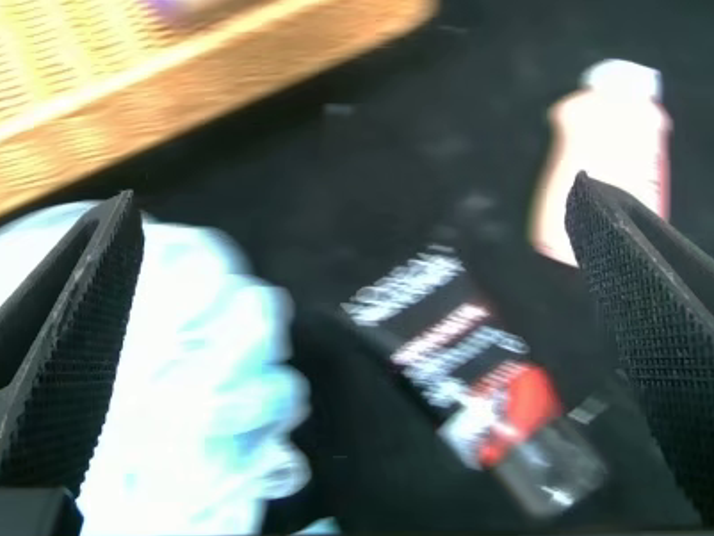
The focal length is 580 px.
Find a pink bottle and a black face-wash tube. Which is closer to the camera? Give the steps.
Pink bottle: at (609, 120), depth ≈ 29.6 cm
Black face-wash tube: at (422, 321), depth ≈ 26.5 cm
Comparison: 26.5 < 29.6
Closer to the camera: black face-wash tube
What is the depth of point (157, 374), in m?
0.184
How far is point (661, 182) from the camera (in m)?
0.314
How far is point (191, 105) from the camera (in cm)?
28.8
